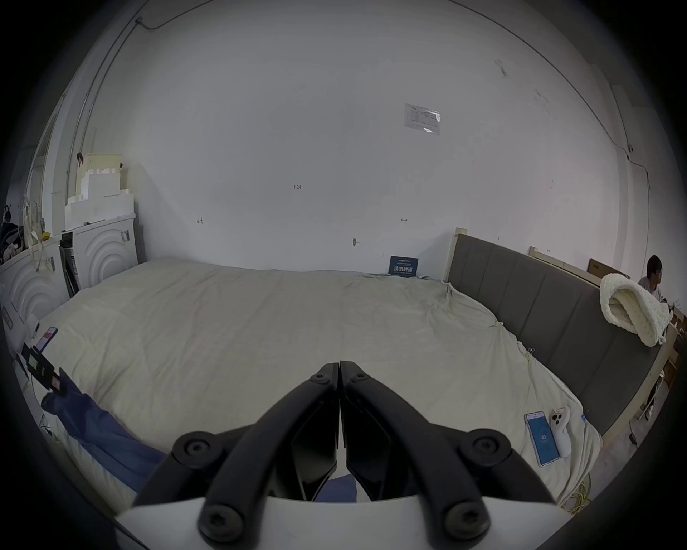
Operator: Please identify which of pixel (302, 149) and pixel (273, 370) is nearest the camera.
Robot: pixel (273, 370)
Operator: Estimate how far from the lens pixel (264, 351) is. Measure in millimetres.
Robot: 473 mm
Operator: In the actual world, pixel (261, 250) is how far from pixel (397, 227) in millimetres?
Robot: 788 mm
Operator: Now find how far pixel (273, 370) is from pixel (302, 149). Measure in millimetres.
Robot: 1033 mm
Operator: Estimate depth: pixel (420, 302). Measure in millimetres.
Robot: 799 mm
